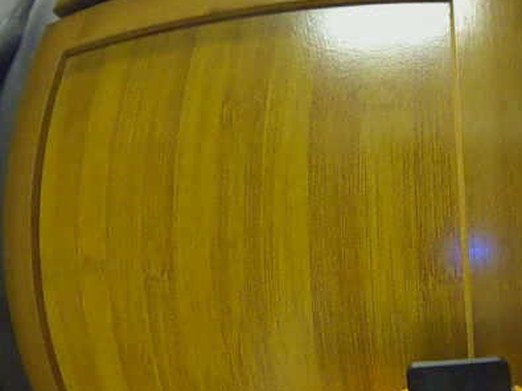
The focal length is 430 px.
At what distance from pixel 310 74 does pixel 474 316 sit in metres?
0.11

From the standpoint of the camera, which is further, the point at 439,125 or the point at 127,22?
the point at 127,22

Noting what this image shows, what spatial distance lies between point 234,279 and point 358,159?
6.4cm

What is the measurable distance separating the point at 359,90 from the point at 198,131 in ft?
0.20

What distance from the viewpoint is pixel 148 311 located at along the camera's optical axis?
15.9 cm

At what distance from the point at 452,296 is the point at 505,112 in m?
0.07

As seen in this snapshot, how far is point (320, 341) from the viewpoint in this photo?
134 millimetres

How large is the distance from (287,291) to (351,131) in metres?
0.06

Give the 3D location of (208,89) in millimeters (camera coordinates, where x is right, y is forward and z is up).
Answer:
(-23, 161, 45)

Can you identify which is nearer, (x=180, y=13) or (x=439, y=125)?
(x=439, y=125)

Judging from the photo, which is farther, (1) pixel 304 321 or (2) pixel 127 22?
(2) pixel 127 22

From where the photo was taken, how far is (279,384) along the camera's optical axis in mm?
138

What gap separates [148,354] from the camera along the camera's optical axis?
0.520ft

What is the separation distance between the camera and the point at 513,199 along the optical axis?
0.11 meters

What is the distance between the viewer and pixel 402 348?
0.406 feet

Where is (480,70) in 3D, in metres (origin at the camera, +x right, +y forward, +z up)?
(0.071, 0.123, 0.050)

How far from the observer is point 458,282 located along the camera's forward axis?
4.70 inches

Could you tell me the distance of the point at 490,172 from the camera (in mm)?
117

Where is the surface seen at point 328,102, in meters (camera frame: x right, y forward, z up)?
(0.022, 0.144, 0.037)

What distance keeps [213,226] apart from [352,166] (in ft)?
0.18

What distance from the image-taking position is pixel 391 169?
13.2cm
